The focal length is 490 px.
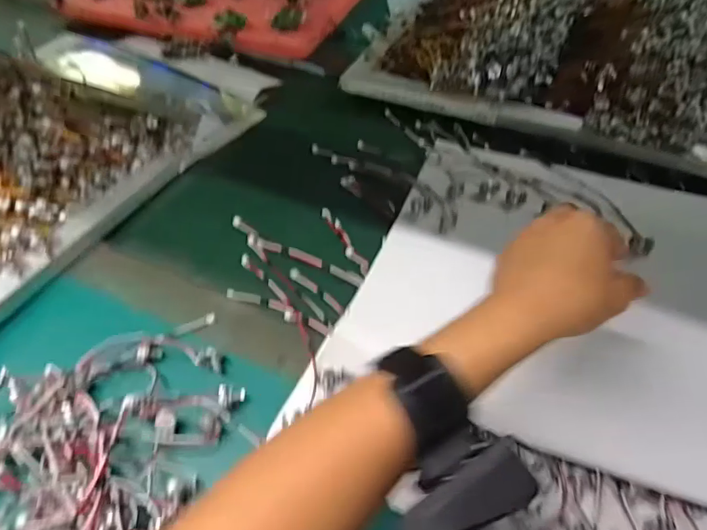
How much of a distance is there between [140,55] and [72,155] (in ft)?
1.221

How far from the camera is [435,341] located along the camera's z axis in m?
0.261

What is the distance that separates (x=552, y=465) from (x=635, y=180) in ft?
1.291

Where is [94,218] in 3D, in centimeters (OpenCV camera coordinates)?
(-27.9, -5.1, 54.6)

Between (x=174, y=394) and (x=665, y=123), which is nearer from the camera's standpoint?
(x=174, y=394)

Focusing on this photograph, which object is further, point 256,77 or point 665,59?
point 256,77

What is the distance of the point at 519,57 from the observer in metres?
0.619

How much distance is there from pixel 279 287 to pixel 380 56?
0.415 metres

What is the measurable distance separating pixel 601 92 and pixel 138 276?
57.6 centimetres

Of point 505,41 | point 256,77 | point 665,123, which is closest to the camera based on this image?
point 665,123

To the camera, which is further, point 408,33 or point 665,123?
point 408,33

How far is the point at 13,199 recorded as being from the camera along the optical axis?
51.7cm

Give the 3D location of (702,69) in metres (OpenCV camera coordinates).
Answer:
(0.417, -0.233, 0.564)

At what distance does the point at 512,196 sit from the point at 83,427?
0.453 meters

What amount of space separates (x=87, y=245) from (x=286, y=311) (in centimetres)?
23.5

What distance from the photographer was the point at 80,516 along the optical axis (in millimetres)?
344

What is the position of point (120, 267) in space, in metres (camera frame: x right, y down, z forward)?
(-0.243, 0.002, 0.529)

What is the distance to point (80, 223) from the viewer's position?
537 mm

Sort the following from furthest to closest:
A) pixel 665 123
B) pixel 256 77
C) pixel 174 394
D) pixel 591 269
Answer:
pixel 256 77
pixel 665 123
pixel 174 394
pixel 591 269

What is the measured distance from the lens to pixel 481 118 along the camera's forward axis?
24.68 inches

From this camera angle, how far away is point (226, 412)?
1.367ft

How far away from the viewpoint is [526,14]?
60.8 centimetres

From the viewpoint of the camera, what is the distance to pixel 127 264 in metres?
0.532
